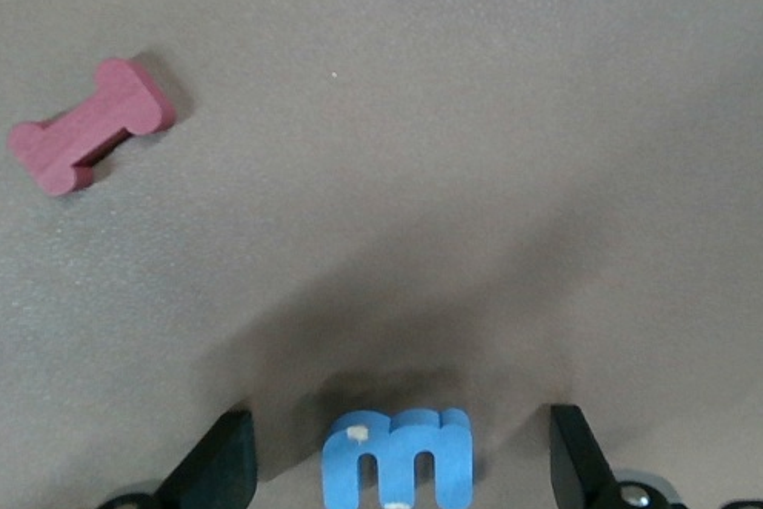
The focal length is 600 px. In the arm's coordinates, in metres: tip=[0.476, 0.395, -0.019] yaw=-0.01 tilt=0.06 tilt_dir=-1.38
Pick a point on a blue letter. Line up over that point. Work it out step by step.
Blue letter: pixel (400, 459)
Where the gripper would land: (401, 425)
Error right in the image ~ 0.001 m
Error up in the image ~ 0.002 m
Image right, in the arm's axes = (cos(yaw), sin(yaw)) = (cos(-0.01), sin(-0.01)) = (1.000, -0.010)
Image up, in the arm's axes = (-sin(yaw), cos(yaw)) = (0.010, 1.000)
Move = error right * image right + error up * image up = 0.001 * (1.000, -0.010) + 0.002 * (0.010, 1.000) = (0.001, 0.002) m
Goal = tip + move = (0.476, 0.395) + (0.001, 0.002) = (0.477, 0.397) m
Length of the move = sqrt(0.001**2 + 0.002**2) = 0.002 m
Lined up before moving (within 0.02 m)? 0.002 < 0.02, so yes
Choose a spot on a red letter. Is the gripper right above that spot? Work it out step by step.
Red letter: pixel (93, 125)
Where the gripper would land: (401, 425)
Error right in the image ~ -0.062 m
Error up in the image ~ 0.083 m
Image right, in the arm's axes = (cos(yaw), sin(yaw)) = (cos(-0.01), sin(-0.01)) = (1.000, -0.010)
Image up, in the arm's axes = (-sin(yaw), cos(yaw)) = (0.010, 1.000)
Move = error right * image right + error up * image up = -0.062 * (1.000, -0.010) + 0.083 * (0.010, 1.000) = (-0.061, 0.084) m
Goal = tip + move = (0.476, 0.395) + (-0.061, 0.084) = (0.415, 0.479) m
Length of the move = sqrt((-0.061)**2 + 0.084**2) = 0.104 m
Lined up (within 0.02 m)? 0.104 >= 0.02, so no
